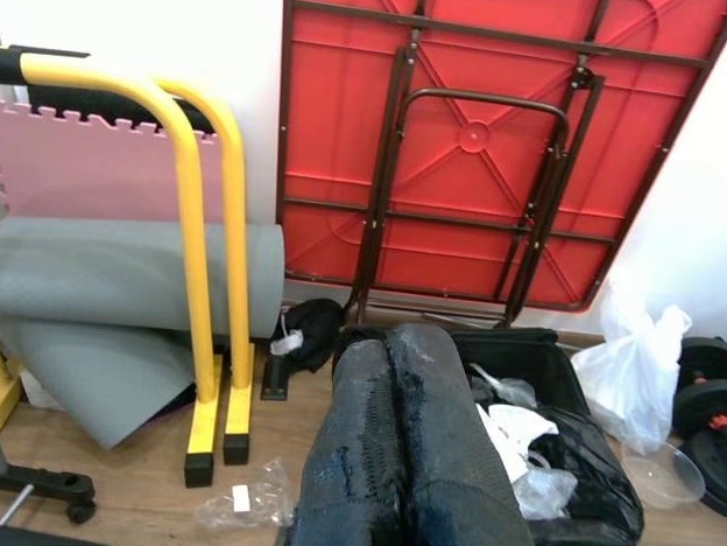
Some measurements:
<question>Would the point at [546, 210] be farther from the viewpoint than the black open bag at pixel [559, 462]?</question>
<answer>Yes.</answer>
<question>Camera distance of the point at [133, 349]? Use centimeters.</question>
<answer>100cm.</answer>
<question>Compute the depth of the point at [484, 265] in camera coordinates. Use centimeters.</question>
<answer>122cm.</answer>
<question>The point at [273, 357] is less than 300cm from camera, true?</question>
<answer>Yes.</answer>
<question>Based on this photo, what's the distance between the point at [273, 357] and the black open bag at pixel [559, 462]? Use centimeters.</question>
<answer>69cm.</answer>
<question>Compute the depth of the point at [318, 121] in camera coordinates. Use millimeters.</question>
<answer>1028mm.</answer>
